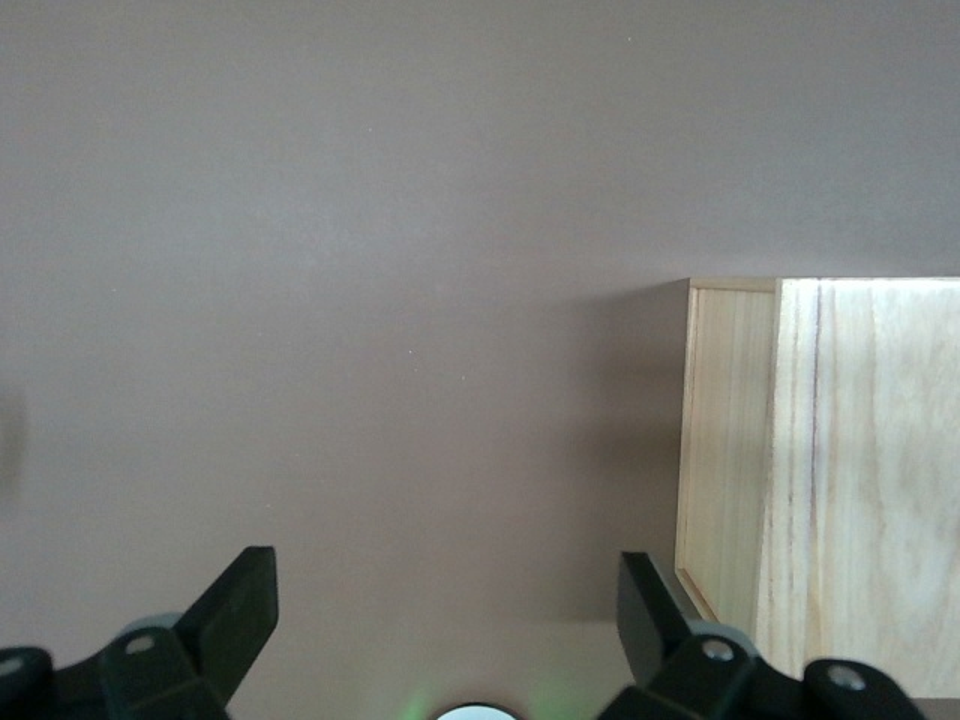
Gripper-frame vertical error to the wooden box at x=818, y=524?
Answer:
Go 8.8 cm down.
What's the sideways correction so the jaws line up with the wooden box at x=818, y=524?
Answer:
Roughly 27.4 cm right for the wooden box.
